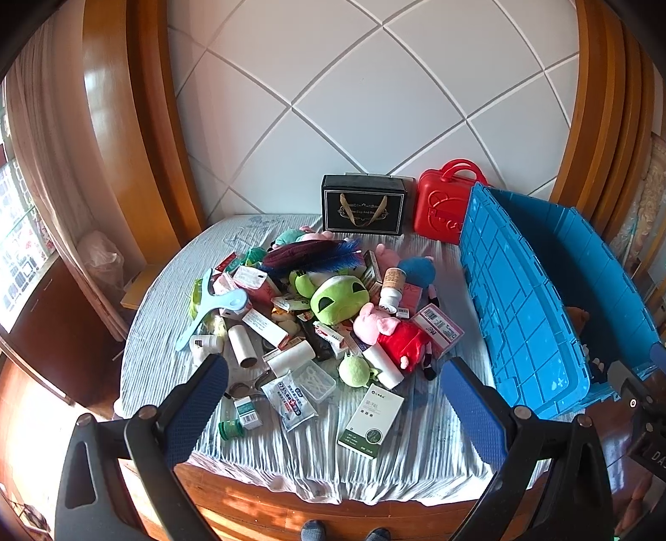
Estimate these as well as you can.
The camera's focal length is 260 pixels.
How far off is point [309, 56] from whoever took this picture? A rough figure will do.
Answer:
That's 37 cm.
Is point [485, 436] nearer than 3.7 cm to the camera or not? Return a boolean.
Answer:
false
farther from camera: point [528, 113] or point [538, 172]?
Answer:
Point [538, 172] is the farther one.
